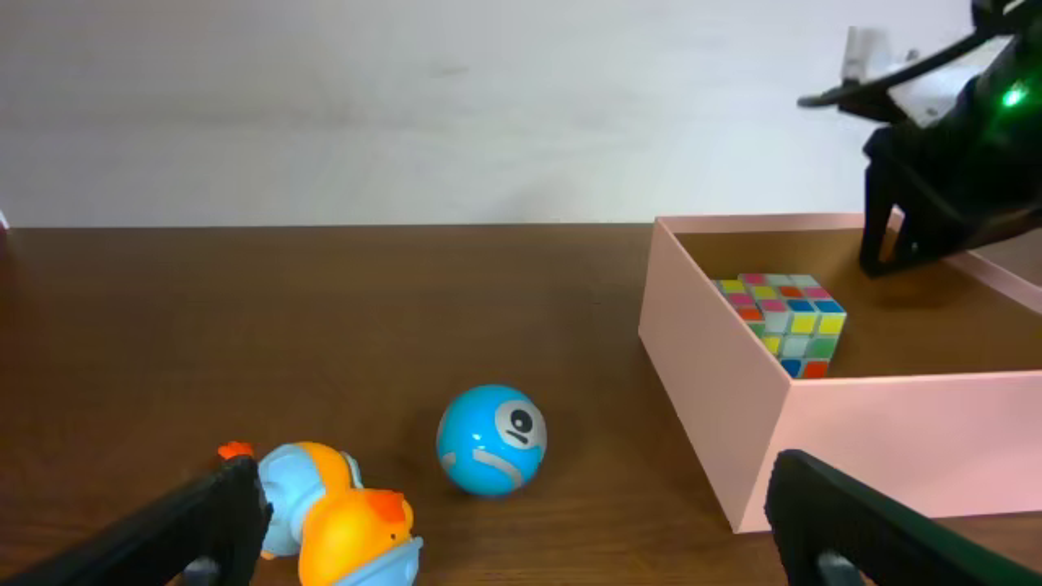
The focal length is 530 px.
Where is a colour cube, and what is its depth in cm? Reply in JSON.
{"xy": [793, 316], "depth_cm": 34.9}
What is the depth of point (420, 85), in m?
0.540
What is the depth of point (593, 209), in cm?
61.9
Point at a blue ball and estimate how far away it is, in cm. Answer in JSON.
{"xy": [494, 425], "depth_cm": 26.2}
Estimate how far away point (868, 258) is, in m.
0.333
